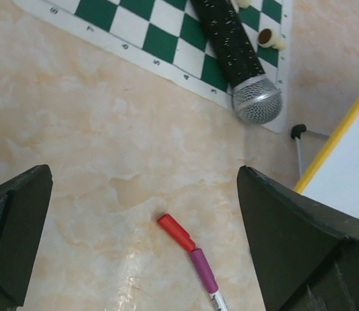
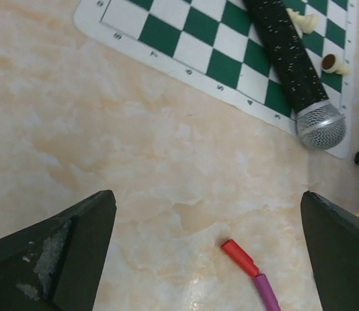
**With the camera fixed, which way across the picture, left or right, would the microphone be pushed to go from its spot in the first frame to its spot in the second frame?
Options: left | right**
right

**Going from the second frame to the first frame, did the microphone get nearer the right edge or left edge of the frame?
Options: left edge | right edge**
left edge

